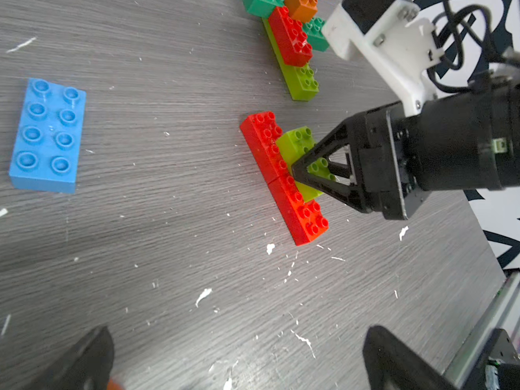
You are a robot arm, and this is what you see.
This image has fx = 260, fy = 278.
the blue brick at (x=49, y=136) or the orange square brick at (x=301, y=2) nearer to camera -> the blue brick
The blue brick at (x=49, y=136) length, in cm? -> 6.7 centimeters
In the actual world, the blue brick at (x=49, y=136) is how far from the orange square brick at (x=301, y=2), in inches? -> 11.9 inches
